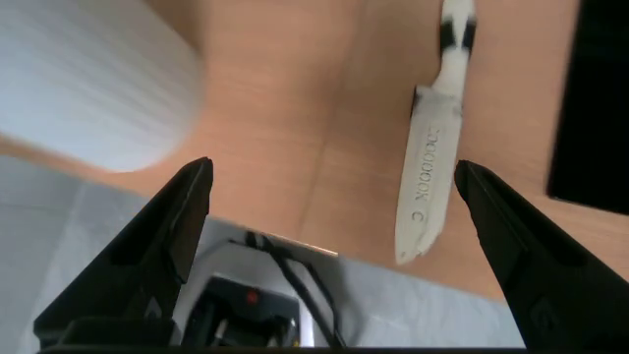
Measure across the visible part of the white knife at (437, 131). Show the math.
True span: about 4.6 cm
Edge pixels: (410, 127), (459, 135)
Span in the image = sqrt((459 - 410)^2 + (135 - 127)^2) = 50 px
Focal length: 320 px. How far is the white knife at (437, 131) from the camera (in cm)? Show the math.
Distance from the camera = focal length * true span / span in the image = 320 * 4.6 / 50 = 29.4 cm
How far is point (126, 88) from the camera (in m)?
0.258
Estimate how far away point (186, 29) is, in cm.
38.5
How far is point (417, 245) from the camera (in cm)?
28.5
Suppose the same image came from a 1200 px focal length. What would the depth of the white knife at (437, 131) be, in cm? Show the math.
Distance from the camera = focal length * true span / span in the image = 1200 * 4.6 / 50 = 110.4 cm
